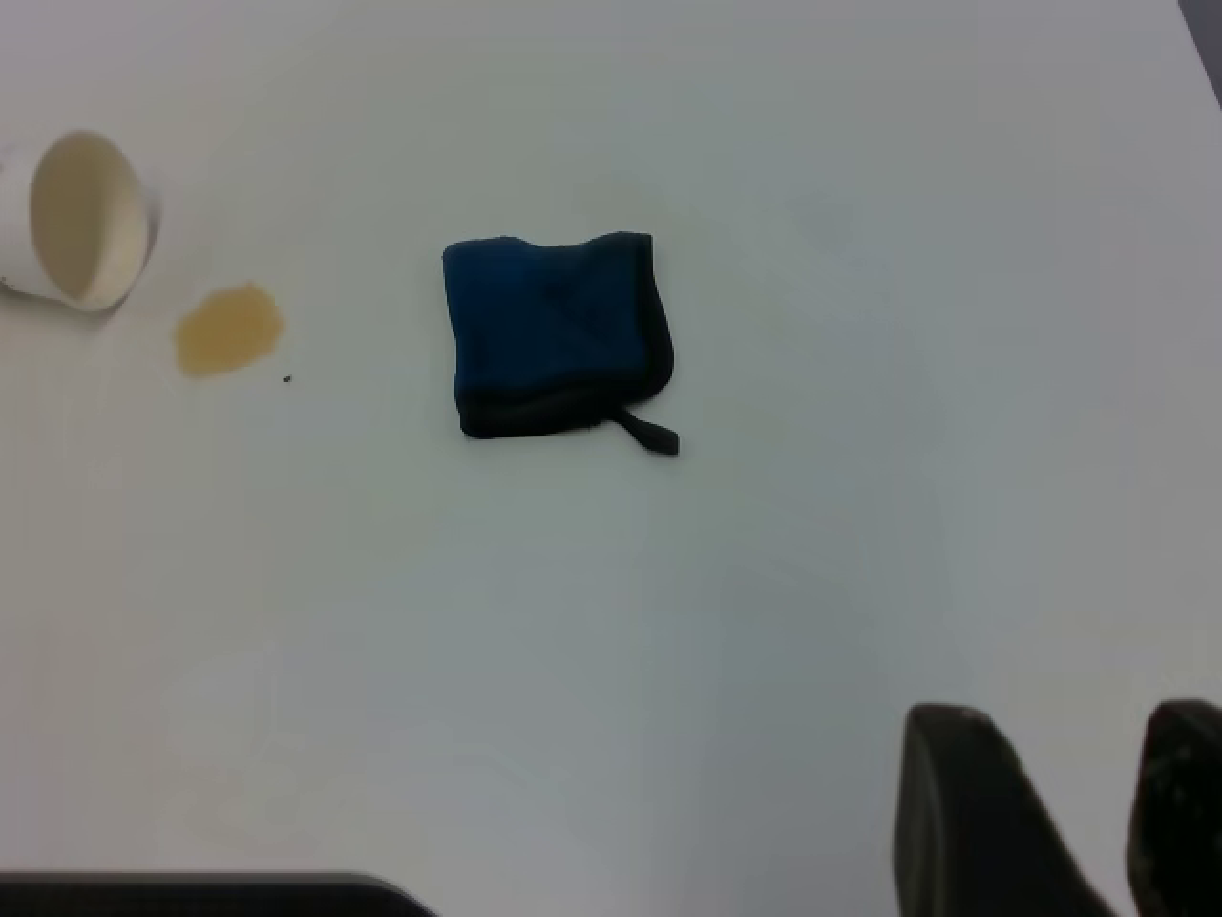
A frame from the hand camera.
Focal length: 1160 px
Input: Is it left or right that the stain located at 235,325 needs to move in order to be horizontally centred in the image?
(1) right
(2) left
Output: (1)
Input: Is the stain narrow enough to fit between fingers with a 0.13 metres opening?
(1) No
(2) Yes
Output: (2)
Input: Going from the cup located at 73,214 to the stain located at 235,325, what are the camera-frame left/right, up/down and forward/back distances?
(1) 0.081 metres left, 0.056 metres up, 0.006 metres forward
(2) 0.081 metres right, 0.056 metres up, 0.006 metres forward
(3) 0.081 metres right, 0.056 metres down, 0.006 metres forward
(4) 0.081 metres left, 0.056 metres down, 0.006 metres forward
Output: (3)
